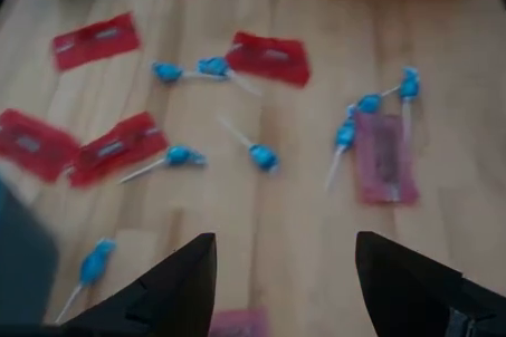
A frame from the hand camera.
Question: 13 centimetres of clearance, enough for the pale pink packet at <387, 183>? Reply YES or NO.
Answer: YES

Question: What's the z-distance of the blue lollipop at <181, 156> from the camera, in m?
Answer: Somewhere near 0.380 metres.

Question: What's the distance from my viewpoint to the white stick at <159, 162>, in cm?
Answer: It's roughly 39.2 centimetres from the lens.

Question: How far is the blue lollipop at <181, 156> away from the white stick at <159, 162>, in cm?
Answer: About 2.9 centimetres.

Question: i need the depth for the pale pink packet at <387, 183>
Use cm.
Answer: 37.0 centimetres from the camera.

